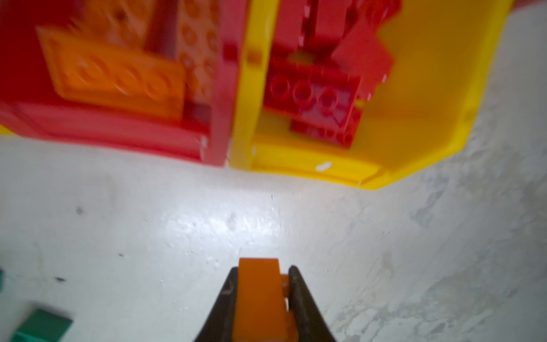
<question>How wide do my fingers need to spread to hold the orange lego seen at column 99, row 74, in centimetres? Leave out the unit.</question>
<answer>3.3</answer>
